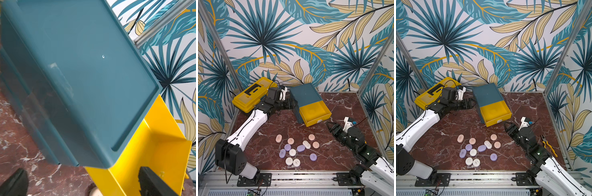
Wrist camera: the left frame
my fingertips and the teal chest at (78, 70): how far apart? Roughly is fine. approximately 4 inches
